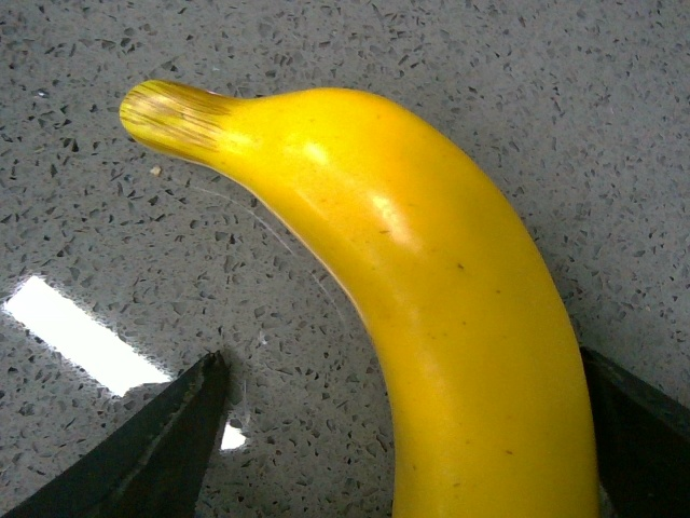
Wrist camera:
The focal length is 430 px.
Find the depth of the spot at pixel (307,220). Round it. Write numbers in words.
=> three inches
What distance separates the spot at pixel (85,395) from the camera? Round it. Write numbers in words.
=> four inches
Quick one: depth of the spot at pixel (375,384)? Round it. Write numbers in words.
=> four inches
